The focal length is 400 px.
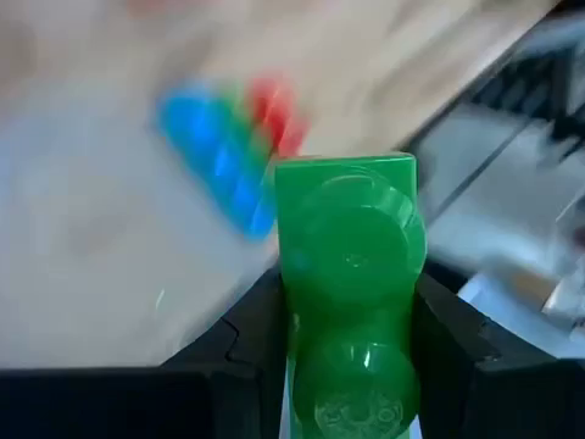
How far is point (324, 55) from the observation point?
363 millimetres

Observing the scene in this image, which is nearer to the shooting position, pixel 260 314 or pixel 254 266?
pixel 260 314

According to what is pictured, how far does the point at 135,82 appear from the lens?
0.915 ft

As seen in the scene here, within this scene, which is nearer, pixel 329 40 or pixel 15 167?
pixel 15 167

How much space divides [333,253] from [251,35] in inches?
11.17

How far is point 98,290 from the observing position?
33.0 cm

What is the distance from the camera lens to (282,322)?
8.8cm

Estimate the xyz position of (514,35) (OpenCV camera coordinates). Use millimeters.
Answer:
(305, -252, 530)

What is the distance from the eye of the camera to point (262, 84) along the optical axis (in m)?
0.338

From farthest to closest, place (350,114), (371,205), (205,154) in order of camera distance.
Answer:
(350,114)
(205,154)
(371,205)

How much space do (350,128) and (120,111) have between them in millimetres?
233

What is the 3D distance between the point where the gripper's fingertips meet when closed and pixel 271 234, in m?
0.312

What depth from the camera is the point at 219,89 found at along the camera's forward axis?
1.041 ft

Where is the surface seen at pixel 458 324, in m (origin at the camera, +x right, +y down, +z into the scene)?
(0.031, 0.020, 0.072)

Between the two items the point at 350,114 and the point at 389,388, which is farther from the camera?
the point at 350,114

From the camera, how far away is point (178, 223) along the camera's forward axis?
0.347 meters

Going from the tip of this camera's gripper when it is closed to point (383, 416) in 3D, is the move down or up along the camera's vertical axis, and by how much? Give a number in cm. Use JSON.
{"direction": "down", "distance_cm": 1.9}

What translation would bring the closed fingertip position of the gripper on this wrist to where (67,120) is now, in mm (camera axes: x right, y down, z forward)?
(-162, -85, 155)

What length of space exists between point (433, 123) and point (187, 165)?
13.07 inches

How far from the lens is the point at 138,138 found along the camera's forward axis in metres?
0.297

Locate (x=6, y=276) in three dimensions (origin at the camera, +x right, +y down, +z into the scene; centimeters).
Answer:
(-20.3, 4.0, 28.4)

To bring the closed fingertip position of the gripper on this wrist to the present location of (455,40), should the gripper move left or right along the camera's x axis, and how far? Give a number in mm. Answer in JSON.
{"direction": "right", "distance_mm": 180}

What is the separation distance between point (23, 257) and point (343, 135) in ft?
0.994

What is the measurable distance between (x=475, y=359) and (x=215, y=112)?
0.299 meters

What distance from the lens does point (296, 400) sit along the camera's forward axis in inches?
3.23

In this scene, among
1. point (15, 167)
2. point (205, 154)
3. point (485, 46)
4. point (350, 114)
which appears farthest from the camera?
point (485, 46)

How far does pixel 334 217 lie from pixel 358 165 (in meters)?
0.015
